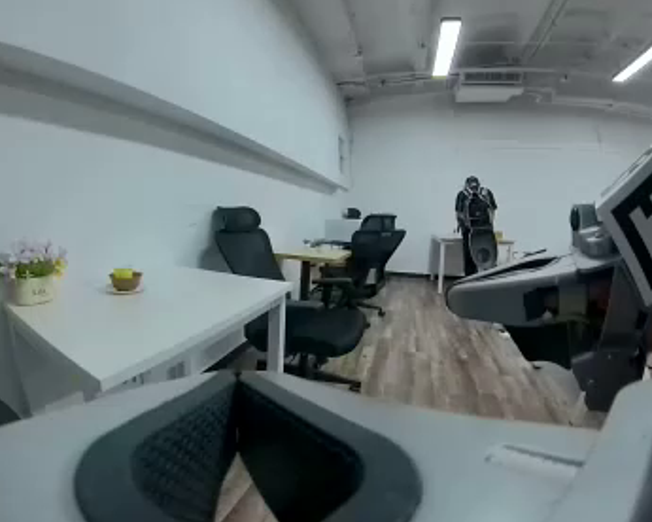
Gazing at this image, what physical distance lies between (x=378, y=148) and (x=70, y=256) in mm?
5006

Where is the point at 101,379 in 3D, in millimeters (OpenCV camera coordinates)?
(-325, 193, 329)

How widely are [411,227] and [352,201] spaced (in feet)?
3.592

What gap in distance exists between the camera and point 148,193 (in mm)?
1035

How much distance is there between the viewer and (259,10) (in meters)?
1.612

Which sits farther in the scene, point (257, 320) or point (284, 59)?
point (284, 59)

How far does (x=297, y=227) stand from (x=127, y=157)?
211.3 centimetres

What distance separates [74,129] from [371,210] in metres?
4.729

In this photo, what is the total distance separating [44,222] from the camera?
0.600m

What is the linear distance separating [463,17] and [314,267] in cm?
344.8

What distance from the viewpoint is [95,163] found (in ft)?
2.487

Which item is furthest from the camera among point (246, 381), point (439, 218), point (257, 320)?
point (439, 218)

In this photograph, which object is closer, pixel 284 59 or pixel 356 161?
pixel 284 59

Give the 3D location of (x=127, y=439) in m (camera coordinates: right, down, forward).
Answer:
(-0.045, 0.047, 0.053)

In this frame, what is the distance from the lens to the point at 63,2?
1.278 ft

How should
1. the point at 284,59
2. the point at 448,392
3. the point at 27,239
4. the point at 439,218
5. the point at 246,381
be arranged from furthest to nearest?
the point at 439,218 > the point at 284,59 > the point at 448,392 > the point at 27,239 > the point at 246,381

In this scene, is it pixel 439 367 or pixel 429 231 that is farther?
pixel 429 231

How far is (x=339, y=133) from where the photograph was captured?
4.162 m

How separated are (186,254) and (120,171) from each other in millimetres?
567

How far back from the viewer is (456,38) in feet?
8.482

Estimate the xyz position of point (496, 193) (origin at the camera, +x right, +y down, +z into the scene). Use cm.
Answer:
(290.0, -105.1, 470.4)

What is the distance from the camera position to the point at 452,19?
7.507ft

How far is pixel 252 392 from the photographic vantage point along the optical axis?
0.094 m
